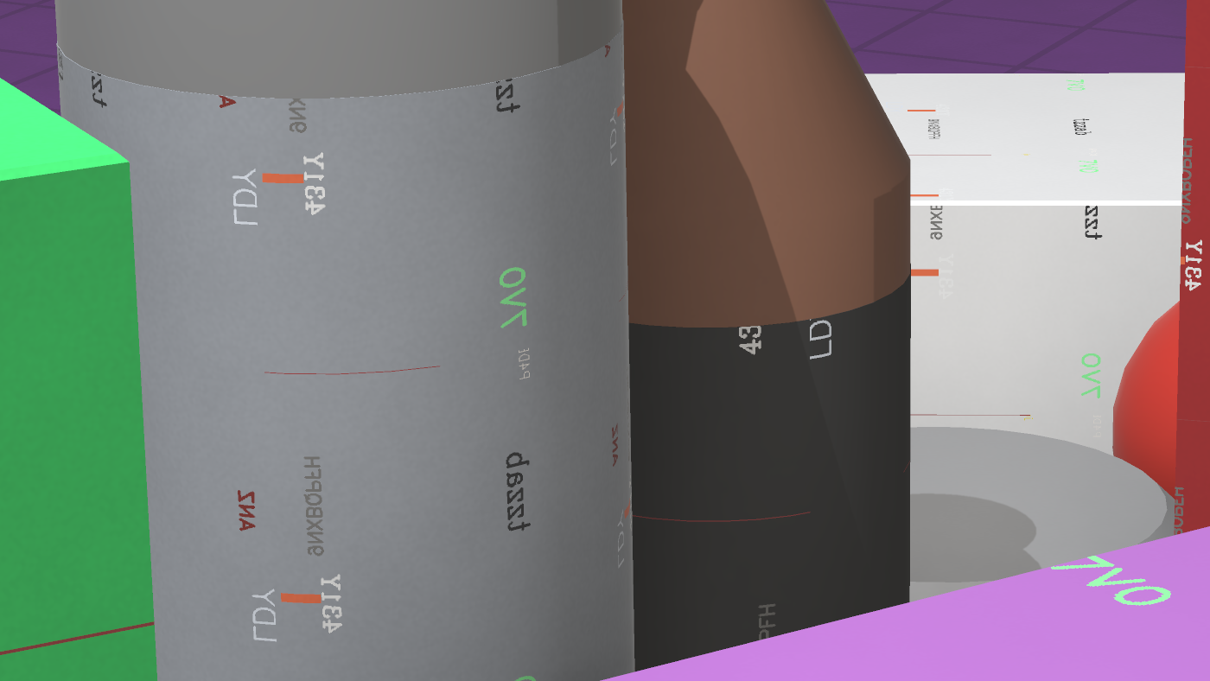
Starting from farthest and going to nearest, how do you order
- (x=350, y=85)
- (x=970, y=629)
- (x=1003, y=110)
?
(x=1003, y=110), (x=970, y=629), (x=350, y=85)

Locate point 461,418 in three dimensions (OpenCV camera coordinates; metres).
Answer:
(-0.019, 0.010, 0.563)

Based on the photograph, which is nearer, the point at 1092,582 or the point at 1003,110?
the point at 1092,582

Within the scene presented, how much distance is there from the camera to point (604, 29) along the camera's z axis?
56.9cm

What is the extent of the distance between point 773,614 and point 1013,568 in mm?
77

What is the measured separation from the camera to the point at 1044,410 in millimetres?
834

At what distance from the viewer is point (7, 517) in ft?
1.343

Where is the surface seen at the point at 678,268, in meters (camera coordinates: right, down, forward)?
(0.011, -0.010, 0.622)

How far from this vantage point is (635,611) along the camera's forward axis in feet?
2.103

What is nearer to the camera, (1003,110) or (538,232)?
(538,232)

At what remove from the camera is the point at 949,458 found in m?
0.755

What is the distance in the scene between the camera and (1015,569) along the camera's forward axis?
0.703 meters

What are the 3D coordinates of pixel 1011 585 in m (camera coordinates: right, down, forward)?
(0.057, 0.035, 0.609)

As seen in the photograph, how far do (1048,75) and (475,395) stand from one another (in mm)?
371

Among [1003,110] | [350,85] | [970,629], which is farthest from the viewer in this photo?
[1003,110]

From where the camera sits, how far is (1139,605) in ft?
1.971

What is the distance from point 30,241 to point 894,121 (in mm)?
490

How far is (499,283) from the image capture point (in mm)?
560

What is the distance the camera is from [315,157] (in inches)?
21.58

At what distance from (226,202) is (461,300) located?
33 millimetres

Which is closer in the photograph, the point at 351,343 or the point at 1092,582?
the point at 351,343

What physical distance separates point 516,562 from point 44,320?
0.175 meters

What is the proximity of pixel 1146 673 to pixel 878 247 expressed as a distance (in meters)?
0.087
